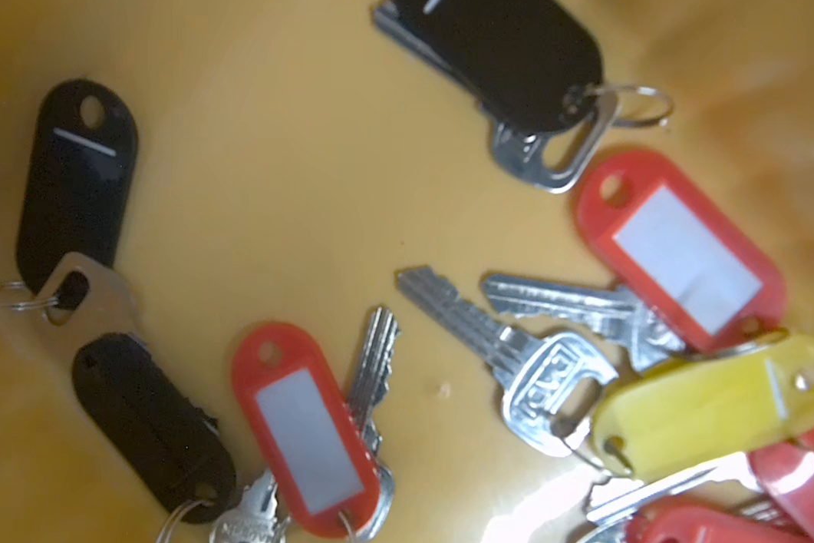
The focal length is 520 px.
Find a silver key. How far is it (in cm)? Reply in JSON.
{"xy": [613, 315], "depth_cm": 11.3}
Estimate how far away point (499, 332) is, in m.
0.12
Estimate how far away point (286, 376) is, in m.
0.12
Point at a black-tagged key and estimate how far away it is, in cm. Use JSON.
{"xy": [475, 8], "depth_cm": 10.6}
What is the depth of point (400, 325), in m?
0.12
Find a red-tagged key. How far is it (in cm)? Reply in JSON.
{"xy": [654, 229], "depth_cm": 10.7}
